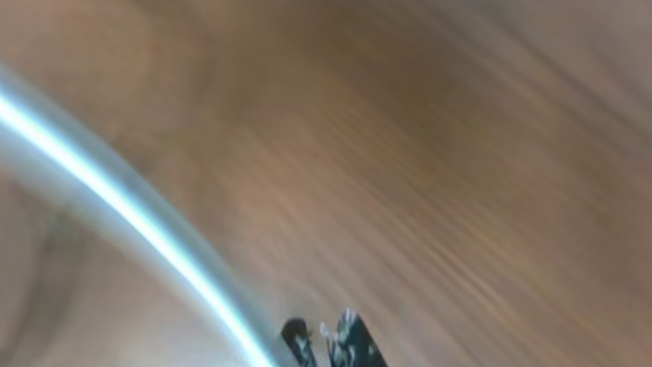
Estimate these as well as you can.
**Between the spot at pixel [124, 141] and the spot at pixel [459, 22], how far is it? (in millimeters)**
265 mm

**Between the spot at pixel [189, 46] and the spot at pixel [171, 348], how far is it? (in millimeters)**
227 mm

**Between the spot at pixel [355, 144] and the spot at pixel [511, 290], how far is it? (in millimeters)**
128 mm

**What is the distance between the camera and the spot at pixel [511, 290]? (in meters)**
0.278 m

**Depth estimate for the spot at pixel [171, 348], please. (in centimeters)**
34.4 cm

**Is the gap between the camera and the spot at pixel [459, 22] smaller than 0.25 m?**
no

